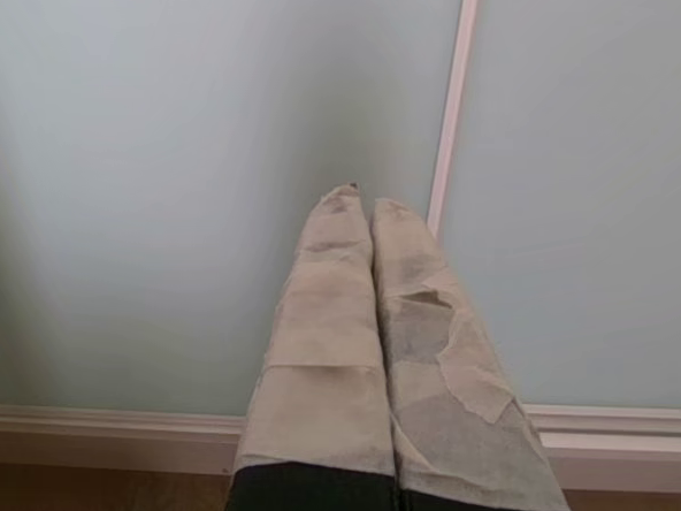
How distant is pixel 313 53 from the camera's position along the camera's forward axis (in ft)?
2.08

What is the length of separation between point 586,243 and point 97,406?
1.928 feet

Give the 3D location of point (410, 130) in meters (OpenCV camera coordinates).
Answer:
(0.062, -0.113, 0.678)

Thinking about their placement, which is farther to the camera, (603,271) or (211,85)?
(603,271)

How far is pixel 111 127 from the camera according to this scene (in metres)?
0.67

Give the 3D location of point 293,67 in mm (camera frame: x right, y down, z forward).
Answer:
(-41, -162, 641)

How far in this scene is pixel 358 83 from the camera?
65.1 cm

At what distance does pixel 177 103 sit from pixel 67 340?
0.33 metres

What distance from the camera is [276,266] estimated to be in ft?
2.49

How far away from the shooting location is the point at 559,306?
79.8 cm

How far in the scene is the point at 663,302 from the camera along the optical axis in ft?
2.61

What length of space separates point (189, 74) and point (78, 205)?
0.596 feet

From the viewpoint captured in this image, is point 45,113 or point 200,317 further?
point 200,317

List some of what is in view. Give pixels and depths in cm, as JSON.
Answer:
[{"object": "door", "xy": [73, 73], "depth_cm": 63.7}]

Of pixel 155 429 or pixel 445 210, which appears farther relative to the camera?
pixel 155 429

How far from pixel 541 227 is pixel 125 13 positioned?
1.425 ft

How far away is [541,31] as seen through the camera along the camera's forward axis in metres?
0.63

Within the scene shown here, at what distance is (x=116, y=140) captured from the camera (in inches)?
26.64
